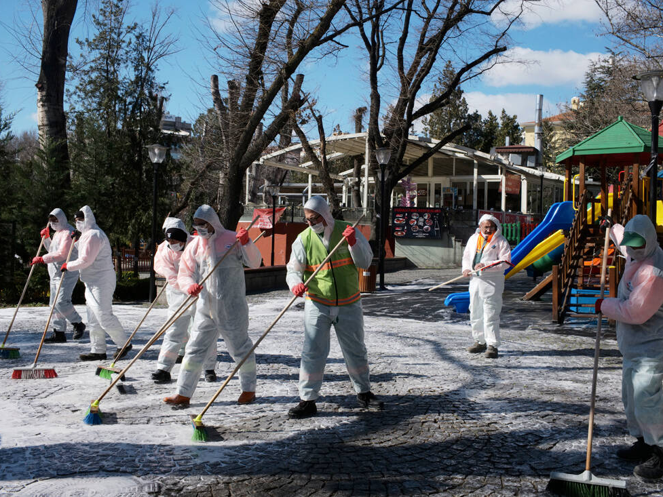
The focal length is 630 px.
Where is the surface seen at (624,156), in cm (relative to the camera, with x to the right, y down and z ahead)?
(592, -185, 1267)

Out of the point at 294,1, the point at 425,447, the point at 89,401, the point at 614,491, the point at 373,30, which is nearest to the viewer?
the point at 614,491

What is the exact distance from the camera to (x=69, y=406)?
5.29 metres

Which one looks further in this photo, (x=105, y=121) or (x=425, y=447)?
(x=105, y=121)

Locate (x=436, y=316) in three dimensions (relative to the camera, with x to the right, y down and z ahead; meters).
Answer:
(1.87, 1.20, 11.21)

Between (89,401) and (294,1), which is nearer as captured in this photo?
(89,401)

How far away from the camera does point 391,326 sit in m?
10.0

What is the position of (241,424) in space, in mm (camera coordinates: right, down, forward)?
(-691, 1347, 4882)

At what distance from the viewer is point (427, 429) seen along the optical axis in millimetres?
4780

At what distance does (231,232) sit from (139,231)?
13.1m

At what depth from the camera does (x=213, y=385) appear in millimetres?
6128

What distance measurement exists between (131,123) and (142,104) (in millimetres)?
846

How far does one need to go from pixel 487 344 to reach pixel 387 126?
40.3 feet

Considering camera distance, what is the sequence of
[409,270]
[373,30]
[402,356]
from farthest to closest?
[409,270]
[373,30]
[402,356]

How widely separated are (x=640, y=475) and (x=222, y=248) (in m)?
3.62

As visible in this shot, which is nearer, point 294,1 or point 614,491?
point 614,491

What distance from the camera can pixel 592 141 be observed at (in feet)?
38.1

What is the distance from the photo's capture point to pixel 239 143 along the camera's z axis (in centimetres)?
1310

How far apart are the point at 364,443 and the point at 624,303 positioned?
198 cm

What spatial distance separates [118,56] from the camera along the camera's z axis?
19.9 m

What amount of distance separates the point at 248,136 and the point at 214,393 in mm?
8222

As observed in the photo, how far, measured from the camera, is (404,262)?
76.4 ft

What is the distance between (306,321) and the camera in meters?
5.19
